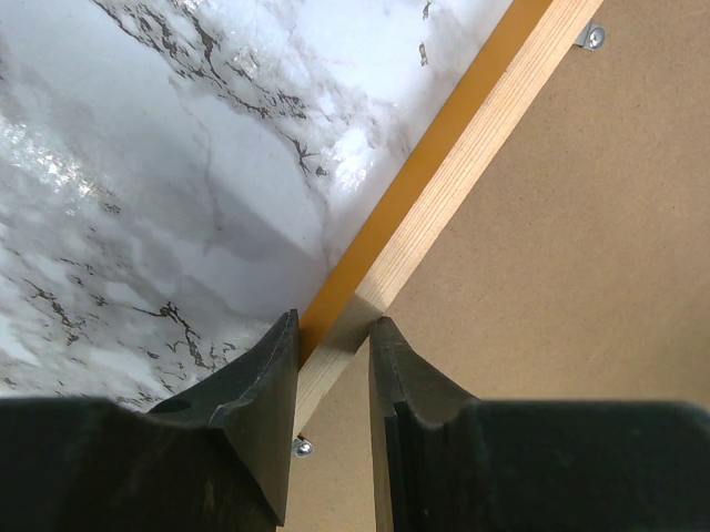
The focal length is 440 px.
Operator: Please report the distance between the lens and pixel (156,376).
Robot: Around 147 millimetres.
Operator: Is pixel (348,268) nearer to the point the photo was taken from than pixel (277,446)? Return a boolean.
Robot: False
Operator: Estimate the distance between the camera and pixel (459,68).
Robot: Around 140 millimetres.
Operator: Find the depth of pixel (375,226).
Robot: Around 144 millimetres.
